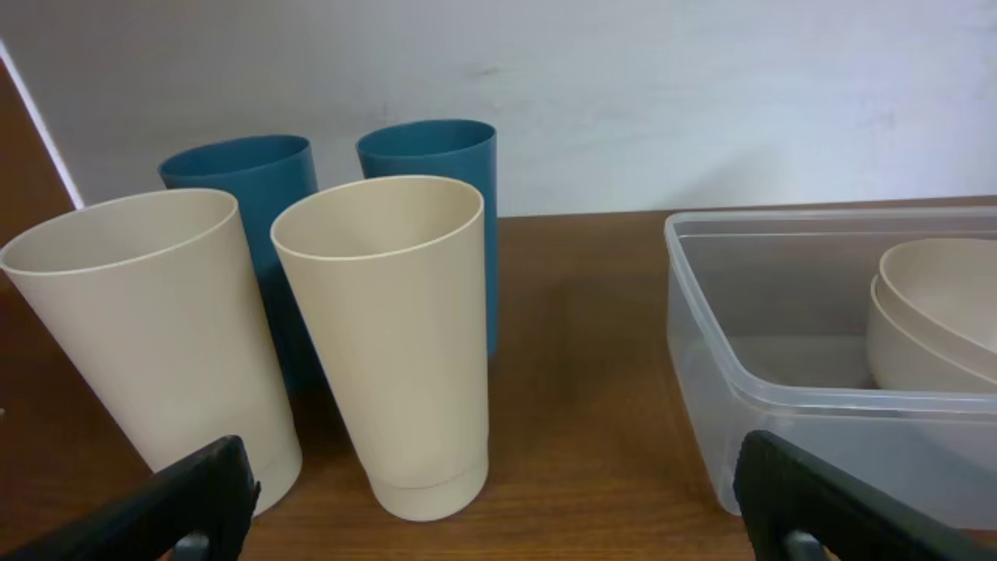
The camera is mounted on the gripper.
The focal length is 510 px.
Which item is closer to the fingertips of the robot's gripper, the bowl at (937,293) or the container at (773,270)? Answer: container
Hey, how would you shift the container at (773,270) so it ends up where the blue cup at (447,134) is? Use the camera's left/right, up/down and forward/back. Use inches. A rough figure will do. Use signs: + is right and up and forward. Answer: (-9, 4, -1)
